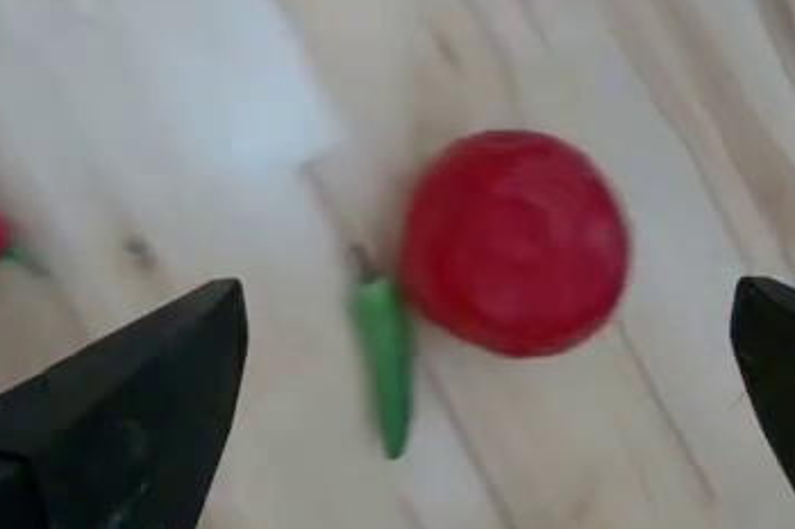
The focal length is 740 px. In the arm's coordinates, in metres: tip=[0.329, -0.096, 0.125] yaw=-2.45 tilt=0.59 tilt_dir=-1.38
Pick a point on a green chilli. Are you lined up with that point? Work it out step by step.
Green chilli: pixel (385, 364)
Where the gripper would land: (326, 307)
Offset right in the image ≈ 0.018 m
Offset up in the image ≈ -0.017 m
Image right, in the arm's axes = (cos(yaw), sin(yaw)) = (cos(-2.45), sin(-2.45)) = (-0.770, -0.638)
Image up, in the arm's axes = (-sin(yaw), cos(yaw)) = (0.638, -0.770)
Move = offset right · image right + offset up · image up = 0.018 · (-0.770, -0.638) + (-0.017) · (0.638, -0.770) = (-0.025, 0.002) m
Goal = tip + move = (0.329, -0.096) + (-0.025, 0.002) = (0.304, -0.094) m
Length of the move = √((-0.025)² + 0.002²) = 0.025 m
Lined up (within 0.02 m)? 0.025 ≥ 0.02, so no
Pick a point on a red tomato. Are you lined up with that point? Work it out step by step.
Red tomato: pixel (516, 239)
Where the gripper would land: (326, 307)
Offset right in the image ≈ 0.041 m
Offset up in the image ≈ 0.018 m
Image right, in the arm's axes = (cos(yaw), sin(yaw)) = (cos(-2.45), sin(-2.45)) = (-0.770, -0.638)
Image up, in the arm's axes = (-sin(yaw), cos(yaw)) = (0.638, -0.770)
Move = offset right · image right + offset up · image up = 0.041 · (-0.770, -0.638) + 0.018 · (0.638, -0.770) = (-0.020, -0.040) m
Goal = tip + move = (0.329, -0.096) + (-0.020, -0.040) = (0.309, -0.136) m
Length of the move = √((-0.020)² + (-0.040)²) = 0.045 m
Lined up (within 0.02 m)? 0.045 ≥ 0.02, so no
